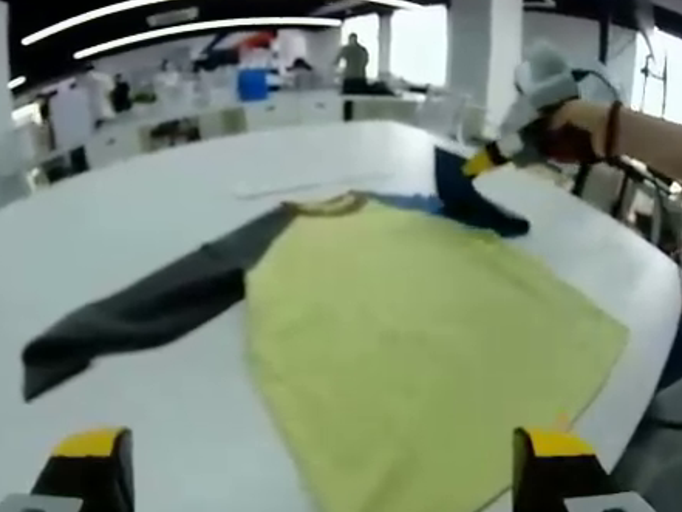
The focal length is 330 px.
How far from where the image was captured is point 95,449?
66 mm

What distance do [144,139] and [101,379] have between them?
239.5 centimetres

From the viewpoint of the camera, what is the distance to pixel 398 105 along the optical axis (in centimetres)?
307.6

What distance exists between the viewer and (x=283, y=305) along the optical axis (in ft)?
0.98

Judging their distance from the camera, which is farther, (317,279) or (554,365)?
(317,279)

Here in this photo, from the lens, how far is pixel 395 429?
197 millimetres

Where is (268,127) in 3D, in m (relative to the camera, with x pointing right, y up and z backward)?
(-0.526, 0.974, -2.305)

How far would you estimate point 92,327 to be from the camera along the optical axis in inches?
9.64

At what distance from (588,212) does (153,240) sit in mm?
850

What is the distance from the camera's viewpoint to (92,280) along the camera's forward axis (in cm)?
33.0

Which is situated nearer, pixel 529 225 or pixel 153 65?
pixel 529 225

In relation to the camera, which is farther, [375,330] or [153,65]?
[153,65]

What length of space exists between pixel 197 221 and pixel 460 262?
0.37 m

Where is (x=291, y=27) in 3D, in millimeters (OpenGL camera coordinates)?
(-878, 4596, -5356)

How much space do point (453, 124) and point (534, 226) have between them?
241.2 cm

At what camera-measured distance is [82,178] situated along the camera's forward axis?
0.76 meters

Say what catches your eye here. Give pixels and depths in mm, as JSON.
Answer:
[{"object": "garment", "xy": [415, 356], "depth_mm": 253}]

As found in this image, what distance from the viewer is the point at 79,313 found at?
26.0cm
